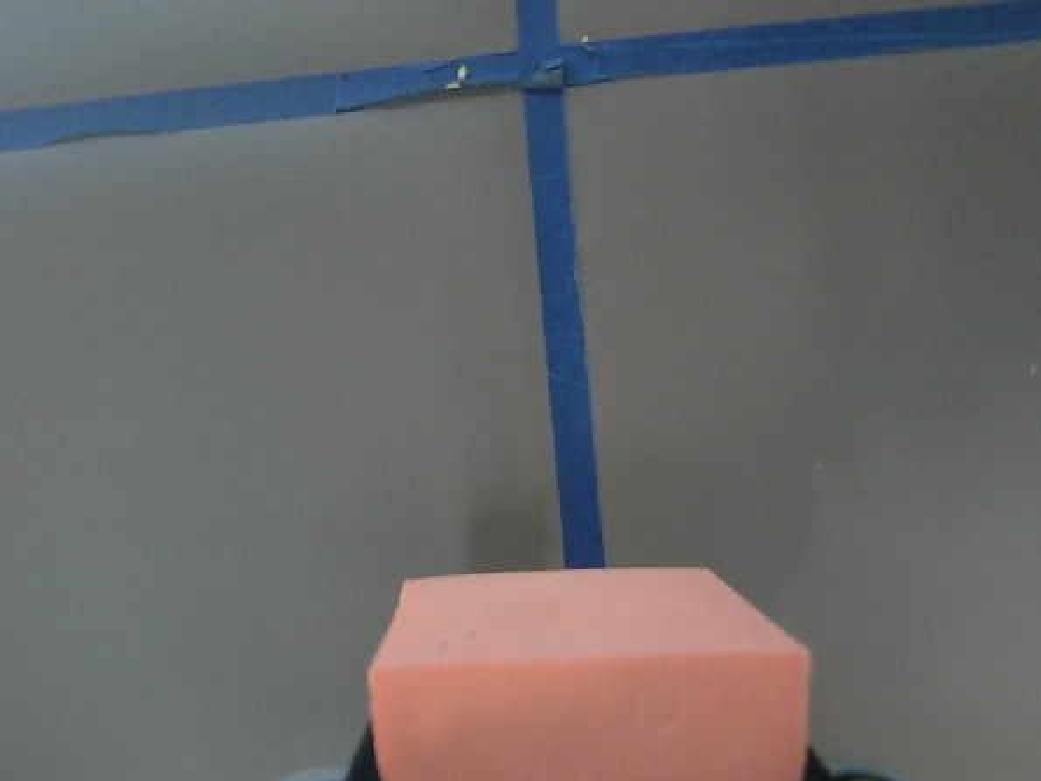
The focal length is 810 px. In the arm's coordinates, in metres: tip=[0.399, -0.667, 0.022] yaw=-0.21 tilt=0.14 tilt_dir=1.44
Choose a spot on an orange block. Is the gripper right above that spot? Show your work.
Orange block: at (579, 704)
Going straight down, the gripper lands at: (568, 715)
Error right in the picture ≈ -0.001 m
Error up in the picture ≈ 0.017 m
Picture right, in the arm's axes = (cos(yaw), sin(yaw)) = (cos(-0.21), sin(-0.21)) = (0.978, -0.208)
Picture up, in the arm's axes = (-sin(yaw), cos(yaw)) = (0.208, 0.978)
Move = error right × picture right + error up × picture up = -0.001 × (0.978, -0.208) + 0.017 × (0.208, 0.978) = (0.003, 0.017) m
Goal = tip + move = (0.399, -0.667) + (0.003, 0.017) = (0.402, -0.650) m
Distance to move = √(0.003² + 0.017²) = 0.017 m
Lined up (within 0.02 m)? 0.017 < 0.02, so yes
